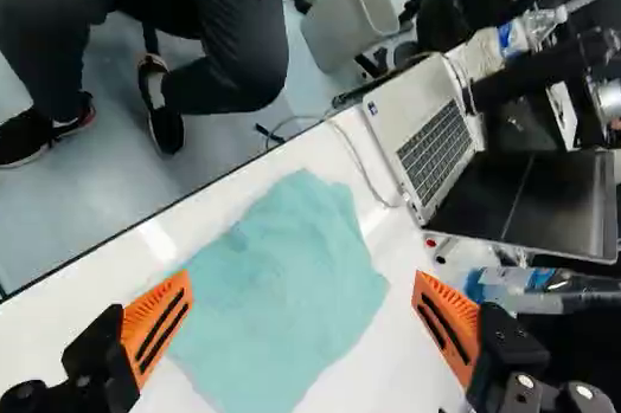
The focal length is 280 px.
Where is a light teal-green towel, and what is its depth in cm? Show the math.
Location: (288, 290)
Edges: (193, 382), (360, 235)
Size in the image = √((360 − 193)² + (382 − 235)²) = 222 px
Physical size ≈ 22.7 cm
Distance from the camera = focal length × physical size ÷ size in the image = 280 × 22.7 ÷ 222 = 28.6 cm
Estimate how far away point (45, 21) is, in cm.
39.5
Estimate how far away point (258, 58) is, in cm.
52.4
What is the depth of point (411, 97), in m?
0.481
